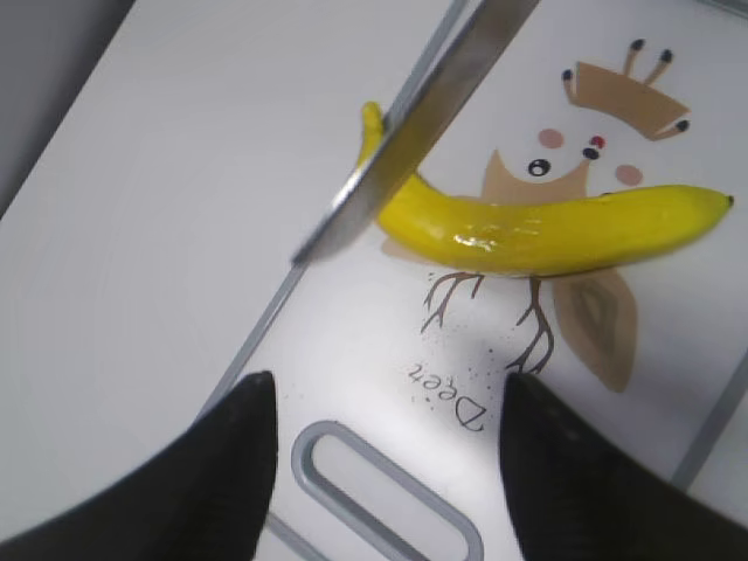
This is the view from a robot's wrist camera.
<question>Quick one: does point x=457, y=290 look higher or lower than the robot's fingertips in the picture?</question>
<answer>Higher</answer>
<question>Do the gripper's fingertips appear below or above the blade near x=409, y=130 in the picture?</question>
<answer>Below</answer>
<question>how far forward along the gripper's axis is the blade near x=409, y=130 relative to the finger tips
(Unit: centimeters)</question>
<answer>22.6 cm</answer>
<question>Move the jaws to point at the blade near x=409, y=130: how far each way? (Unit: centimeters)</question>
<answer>Right by 1.4 cm, up by 2.9 cm</answer>
